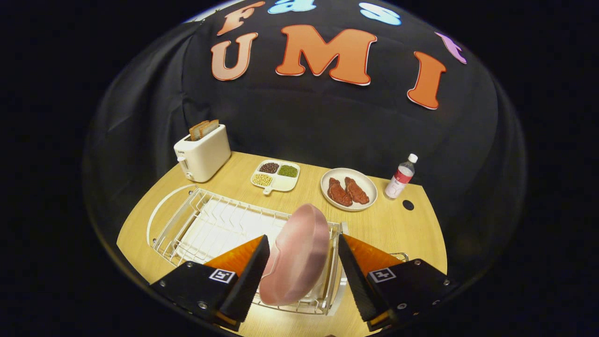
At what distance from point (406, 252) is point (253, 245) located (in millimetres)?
388

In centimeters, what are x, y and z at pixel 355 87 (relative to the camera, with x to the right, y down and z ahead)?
(16.7, -32.3, 40.1)

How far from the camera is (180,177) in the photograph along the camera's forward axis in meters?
0.428

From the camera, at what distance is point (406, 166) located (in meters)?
0.377

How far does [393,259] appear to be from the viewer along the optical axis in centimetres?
7.9

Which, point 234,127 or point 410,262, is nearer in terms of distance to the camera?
point 410,262

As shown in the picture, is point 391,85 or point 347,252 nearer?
point 347,252

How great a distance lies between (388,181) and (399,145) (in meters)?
0.163

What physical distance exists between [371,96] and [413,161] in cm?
27.5

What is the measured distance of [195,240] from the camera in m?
0.260

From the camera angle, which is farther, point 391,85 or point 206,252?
point 391,85

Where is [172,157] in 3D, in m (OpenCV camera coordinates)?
(-0.746, -0.112, 0.629)

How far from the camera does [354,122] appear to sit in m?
0.483

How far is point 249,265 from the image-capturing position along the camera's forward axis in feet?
0.271

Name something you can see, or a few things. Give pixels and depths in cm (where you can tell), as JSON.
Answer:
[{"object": "white wire dish rack", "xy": [196, 224]}, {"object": "pale wooden table", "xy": [383, 224], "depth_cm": 36.1}]

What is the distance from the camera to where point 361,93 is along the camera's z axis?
16.14 inches

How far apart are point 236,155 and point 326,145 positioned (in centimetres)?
35.8

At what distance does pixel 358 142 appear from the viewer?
1.722 feet
